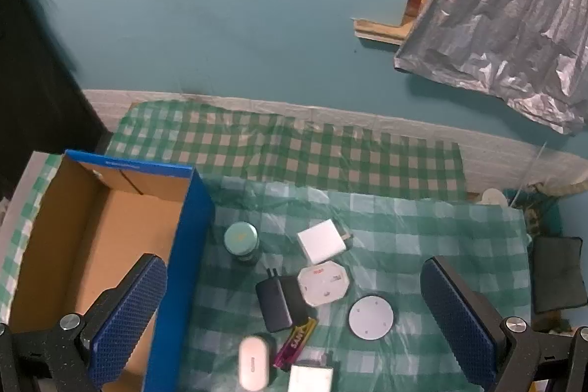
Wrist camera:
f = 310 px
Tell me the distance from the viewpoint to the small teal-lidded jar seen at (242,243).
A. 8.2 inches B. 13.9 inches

B

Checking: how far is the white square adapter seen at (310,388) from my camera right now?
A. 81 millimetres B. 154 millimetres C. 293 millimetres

C

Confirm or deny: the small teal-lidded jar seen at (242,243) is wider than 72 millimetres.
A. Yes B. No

B

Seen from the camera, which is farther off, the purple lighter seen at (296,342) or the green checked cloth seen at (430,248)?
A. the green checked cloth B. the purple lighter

A

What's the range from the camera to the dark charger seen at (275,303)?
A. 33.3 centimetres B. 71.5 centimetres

A

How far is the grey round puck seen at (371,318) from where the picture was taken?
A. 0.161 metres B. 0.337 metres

B

